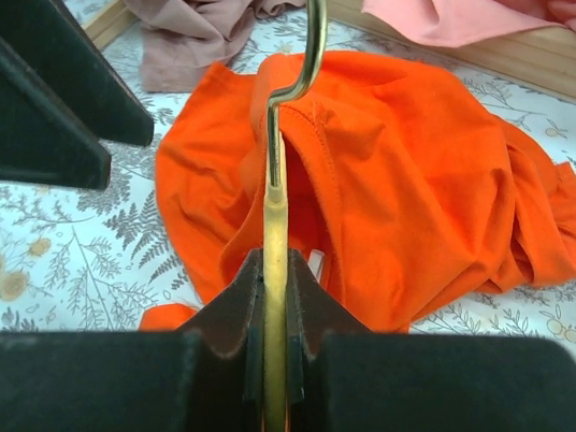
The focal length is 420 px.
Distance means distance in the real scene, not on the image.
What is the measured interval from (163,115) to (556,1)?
14.65 inches

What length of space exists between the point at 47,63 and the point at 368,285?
0.200 m

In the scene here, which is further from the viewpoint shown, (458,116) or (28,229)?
(28,229)

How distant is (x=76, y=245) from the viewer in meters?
0.376

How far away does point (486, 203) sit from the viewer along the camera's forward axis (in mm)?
257

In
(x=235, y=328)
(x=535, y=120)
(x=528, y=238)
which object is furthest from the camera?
(x=535, y=120)

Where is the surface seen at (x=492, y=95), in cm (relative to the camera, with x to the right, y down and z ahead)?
(18.1, -10.7, 37.0)

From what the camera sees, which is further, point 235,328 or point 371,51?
point 371,51

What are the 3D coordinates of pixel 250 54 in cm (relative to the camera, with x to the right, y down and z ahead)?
(-4.1, -17.7, 45.6)

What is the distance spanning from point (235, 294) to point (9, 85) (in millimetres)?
84

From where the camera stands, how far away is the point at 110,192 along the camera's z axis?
39.8 centimetres

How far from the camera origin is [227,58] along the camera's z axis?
1.432 feet

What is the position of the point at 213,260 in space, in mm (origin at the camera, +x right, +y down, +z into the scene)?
(-58, 35, 329)

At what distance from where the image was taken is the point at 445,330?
11.23 inches

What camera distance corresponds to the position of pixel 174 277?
34.2 centimetres

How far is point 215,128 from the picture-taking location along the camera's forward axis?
1.312ft

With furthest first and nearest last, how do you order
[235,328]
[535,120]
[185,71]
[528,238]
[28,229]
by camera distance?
[185,71] → [28,229] → [535,120] → [528,238] → [235,328]

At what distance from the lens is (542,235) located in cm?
25.3

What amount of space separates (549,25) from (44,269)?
46.5 cm

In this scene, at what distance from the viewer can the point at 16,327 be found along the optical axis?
347 millimetres

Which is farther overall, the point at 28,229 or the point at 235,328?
the point at 28,229

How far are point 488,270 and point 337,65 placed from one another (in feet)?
0.569

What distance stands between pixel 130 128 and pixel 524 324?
26.6 cm
